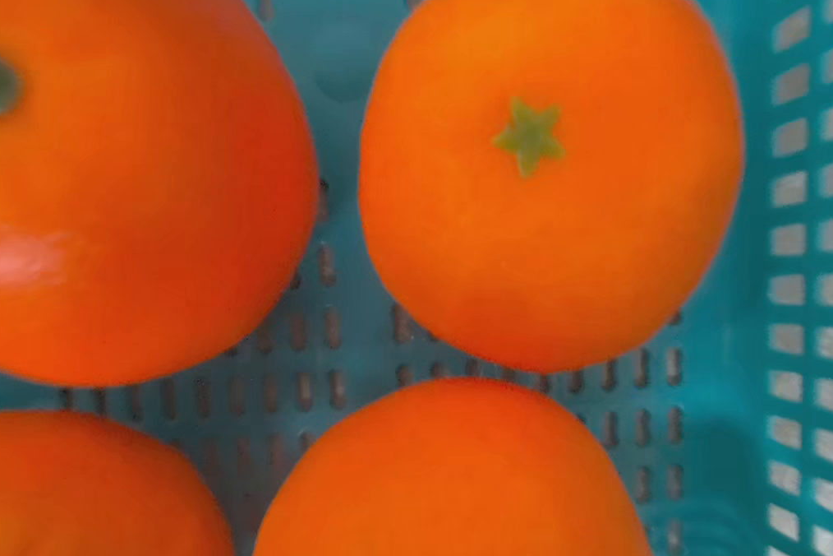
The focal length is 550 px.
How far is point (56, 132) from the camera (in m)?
0.08
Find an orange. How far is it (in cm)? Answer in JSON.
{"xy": [552, 173], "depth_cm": 9.1}
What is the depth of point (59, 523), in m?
0.10
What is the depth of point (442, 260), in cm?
10.0
